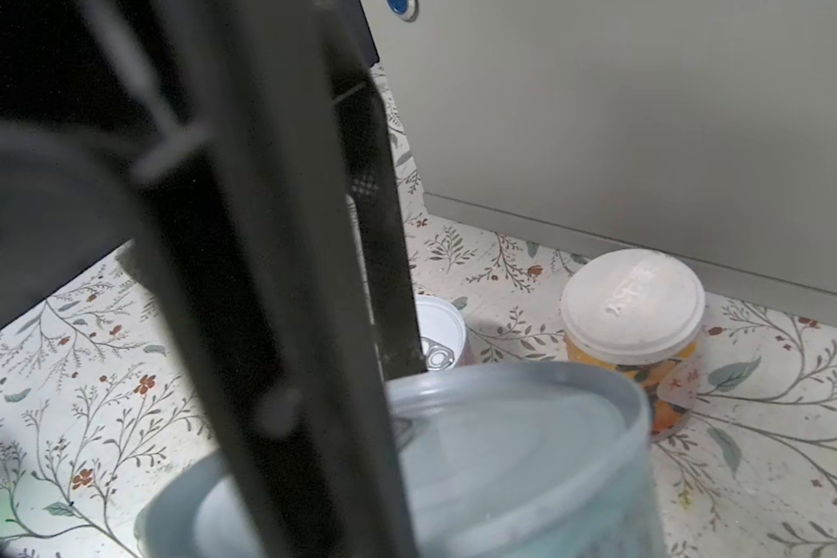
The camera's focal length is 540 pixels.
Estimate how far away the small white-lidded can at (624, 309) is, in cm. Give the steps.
Real span ≈ 7.8 cm
Endpoints: (581, 269), (702, 380)
Span in the image = √((702 − 581)² + (380 − 269)²) = 164 px
Distance from the camera = focal length × real span ÷ span in the image = 540 × 7.8 ÷ 164 = 25.7 cm
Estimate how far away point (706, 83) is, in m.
0.264
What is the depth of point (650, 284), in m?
0.260
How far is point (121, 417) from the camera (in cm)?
41.4
